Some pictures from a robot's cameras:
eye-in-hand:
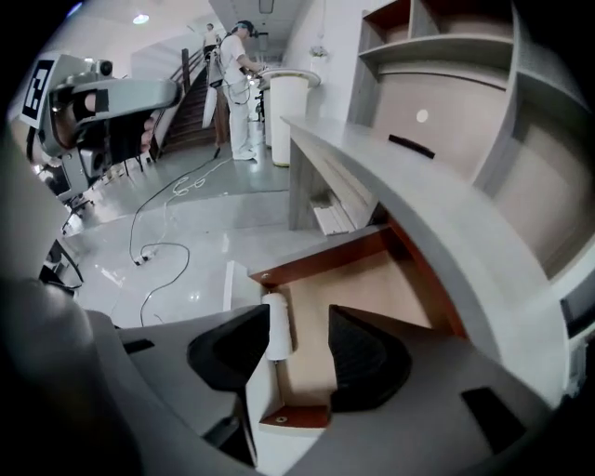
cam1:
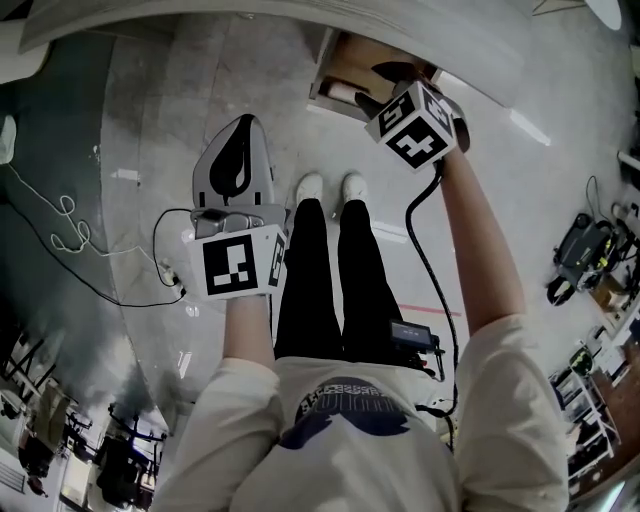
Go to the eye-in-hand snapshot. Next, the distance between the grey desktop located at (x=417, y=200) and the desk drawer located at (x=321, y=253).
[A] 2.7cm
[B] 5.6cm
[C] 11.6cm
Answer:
[C] 11.6cm
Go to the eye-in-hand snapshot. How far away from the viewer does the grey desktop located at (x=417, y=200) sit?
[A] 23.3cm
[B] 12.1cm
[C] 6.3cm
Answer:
[C] 6.3cm
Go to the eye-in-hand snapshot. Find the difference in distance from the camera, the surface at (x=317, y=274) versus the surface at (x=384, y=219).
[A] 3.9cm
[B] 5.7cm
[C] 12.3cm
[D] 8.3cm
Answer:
[B] 5.7cm
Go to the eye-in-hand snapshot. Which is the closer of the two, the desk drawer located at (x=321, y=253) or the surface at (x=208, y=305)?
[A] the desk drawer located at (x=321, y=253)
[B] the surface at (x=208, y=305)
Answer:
[A] the desk drawer located at (x=321, y=253)
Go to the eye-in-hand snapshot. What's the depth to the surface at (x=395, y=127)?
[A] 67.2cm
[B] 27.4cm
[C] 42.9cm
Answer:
[C] 42.9cm
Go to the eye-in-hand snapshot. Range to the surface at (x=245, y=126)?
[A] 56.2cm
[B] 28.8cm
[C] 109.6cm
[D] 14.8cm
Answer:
[C] 109.6cm
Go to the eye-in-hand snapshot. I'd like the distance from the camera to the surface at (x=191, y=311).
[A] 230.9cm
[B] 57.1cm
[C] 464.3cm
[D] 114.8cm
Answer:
[B] 57.1cm
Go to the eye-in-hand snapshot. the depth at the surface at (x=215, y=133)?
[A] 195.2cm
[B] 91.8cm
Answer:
[A] 195.2cm
